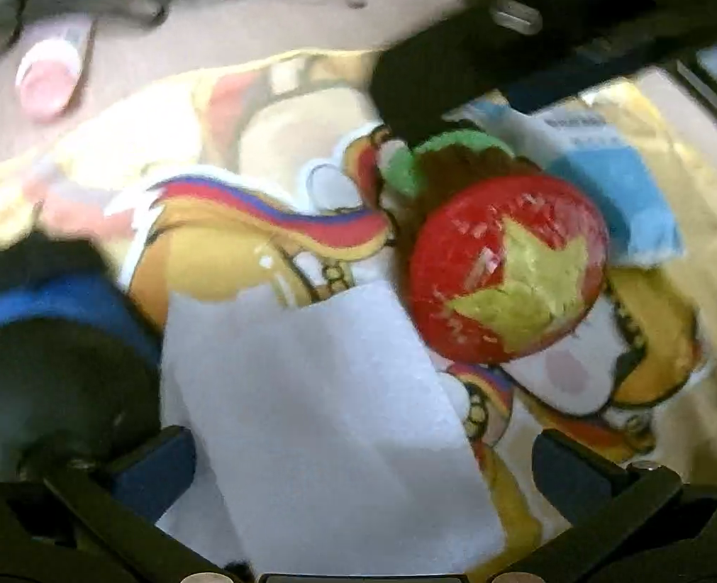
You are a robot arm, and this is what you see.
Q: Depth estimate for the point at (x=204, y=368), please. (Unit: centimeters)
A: 15.5
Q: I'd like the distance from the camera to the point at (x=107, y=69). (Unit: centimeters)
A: 25.8
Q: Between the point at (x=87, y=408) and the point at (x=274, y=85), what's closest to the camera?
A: point at (x=87, y=408)
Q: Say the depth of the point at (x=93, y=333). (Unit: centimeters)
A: 15.1
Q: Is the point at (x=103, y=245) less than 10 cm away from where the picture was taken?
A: nope
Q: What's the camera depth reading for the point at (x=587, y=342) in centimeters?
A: 22.2
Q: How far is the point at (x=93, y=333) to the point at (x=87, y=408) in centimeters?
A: 2.9
